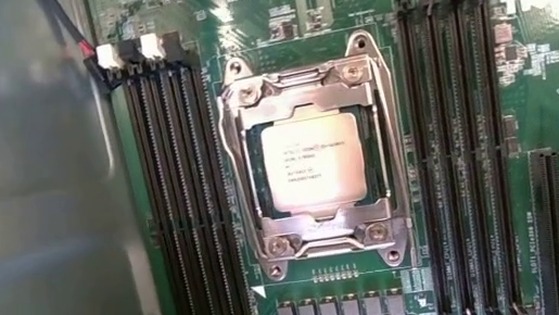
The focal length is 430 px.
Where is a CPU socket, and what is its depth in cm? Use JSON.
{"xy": [312, 162], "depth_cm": 18.7}
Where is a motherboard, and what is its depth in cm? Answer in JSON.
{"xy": [522, 98], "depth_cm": 17.9}
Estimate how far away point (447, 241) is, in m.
0.189
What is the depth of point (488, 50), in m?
0.173
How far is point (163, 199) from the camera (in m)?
0.204
